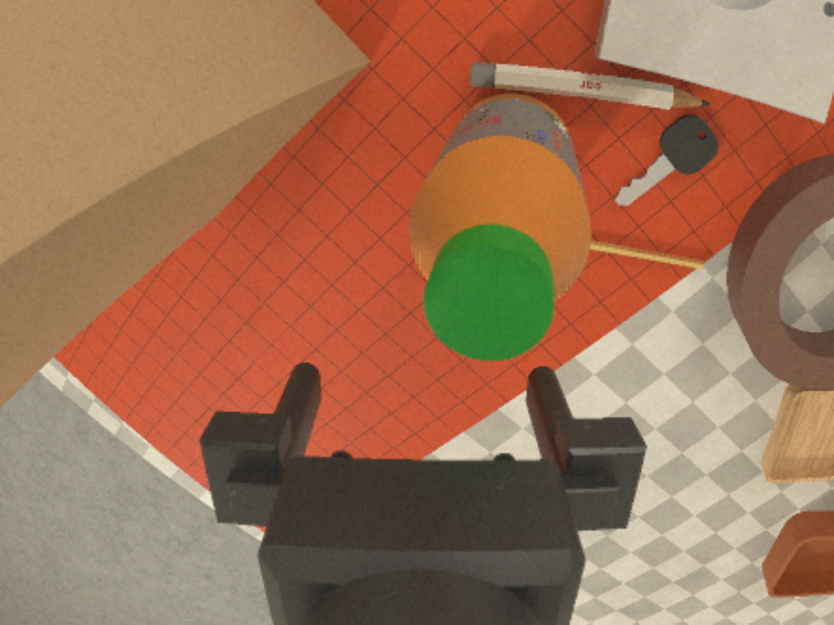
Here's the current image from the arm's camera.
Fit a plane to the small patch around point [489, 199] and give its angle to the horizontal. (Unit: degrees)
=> 63
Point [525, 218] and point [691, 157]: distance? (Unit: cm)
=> 13
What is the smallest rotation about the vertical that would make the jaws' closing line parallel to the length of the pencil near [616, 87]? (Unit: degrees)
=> 1
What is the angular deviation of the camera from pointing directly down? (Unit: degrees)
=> 32
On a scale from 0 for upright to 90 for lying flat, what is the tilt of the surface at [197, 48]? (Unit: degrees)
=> 0
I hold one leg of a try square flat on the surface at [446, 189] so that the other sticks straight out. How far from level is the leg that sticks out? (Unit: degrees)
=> 27
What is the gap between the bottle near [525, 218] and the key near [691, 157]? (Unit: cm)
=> 2
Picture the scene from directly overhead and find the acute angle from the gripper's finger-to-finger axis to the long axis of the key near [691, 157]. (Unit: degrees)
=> 46
